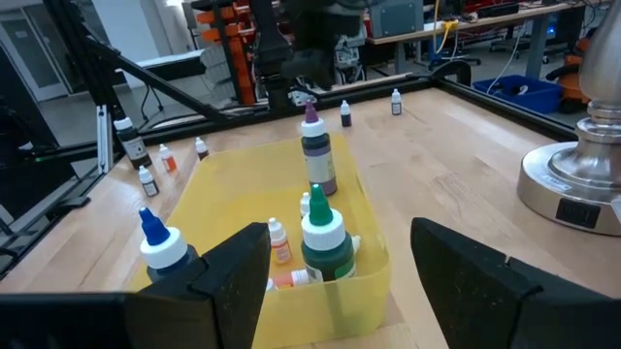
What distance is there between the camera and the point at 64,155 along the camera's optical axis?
67.3 centimetres

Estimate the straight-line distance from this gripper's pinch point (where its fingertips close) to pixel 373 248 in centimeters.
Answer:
20.2

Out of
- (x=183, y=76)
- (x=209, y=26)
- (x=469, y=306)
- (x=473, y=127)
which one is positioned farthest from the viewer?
(x=183, y=76)

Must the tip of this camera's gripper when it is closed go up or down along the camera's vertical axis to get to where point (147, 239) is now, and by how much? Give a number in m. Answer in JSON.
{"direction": "down", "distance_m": 0.024}

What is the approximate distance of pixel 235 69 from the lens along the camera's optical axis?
7.277 feet

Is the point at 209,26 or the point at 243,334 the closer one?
the point at 243,334

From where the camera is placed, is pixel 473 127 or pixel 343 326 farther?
pixel 473 127

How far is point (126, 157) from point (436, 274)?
72.4 centimetres

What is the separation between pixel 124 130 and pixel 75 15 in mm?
230

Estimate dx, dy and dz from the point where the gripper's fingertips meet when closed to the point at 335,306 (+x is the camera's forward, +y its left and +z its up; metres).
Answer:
(0.101, -0.005, -0.069)

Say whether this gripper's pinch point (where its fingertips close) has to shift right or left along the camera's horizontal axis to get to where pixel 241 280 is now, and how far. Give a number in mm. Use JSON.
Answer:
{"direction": "left", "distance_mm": 27}

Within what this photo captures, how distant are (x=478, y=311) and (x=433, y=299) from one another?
21 millimetres

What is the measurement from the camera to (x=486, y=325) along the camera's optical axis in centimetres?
6.7

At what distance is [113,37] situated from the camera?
377.8cm

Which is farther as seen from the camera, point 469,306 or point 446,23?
point 446,23

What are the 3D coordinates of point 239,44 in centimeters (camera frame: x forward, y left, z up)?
(213.3, 49.1, 90.3)

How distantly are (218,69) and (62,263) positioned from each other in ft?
7.113

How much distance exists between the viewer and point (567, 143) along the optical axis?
346mm

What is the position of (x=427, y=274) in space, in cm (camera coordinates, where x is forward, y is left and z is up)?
(9.3, -3.4, -2.9)

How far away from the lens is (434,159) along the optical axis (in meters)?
0.438

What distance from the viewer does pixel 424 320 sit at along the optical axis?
0.767ft

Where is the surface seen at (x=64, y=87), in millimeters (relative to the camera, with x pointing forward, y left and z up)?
(4595, 3647, 1314)

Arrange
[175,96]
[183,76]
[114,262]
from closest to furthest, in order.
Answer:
[114,262]
[175,96]
[183,76]

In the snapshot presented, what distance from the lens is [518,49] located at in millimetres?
3253

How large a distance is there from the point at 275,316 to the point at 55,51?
229.77 inches

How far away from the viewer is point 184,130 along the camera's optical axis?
695mm

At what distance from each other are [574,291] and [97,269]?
0.419 m
